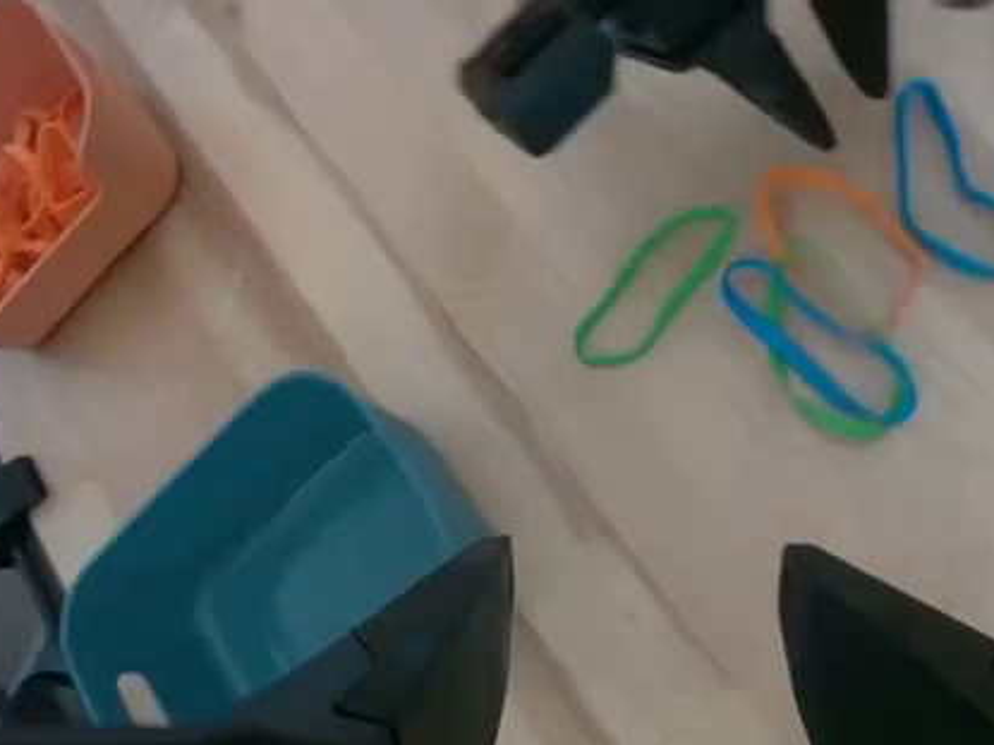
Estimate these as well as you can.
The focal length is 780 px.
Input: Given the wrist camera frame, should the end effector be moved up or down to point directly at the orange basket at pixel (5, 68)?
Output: up
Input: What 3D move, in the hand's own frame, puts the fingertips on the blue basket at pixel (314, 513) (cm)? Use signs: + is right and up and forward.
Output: -12.2, -9.0, 19.8
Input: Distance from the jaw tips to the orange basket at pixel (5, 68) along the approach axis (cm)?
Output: 30.4
